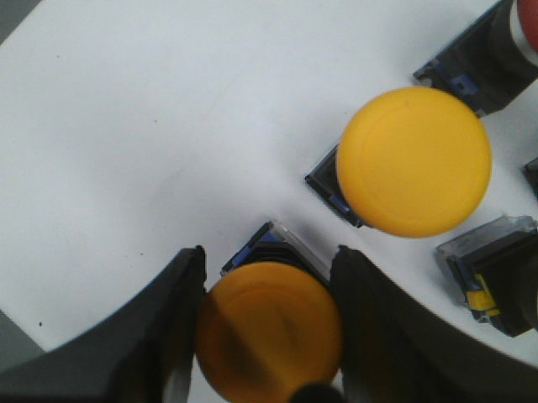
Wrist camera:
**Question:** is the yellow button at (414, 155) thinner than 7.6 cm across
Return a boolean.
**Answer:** True

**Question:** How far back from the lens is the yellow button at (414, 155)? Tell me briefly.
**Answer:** Maybe 10 cm.

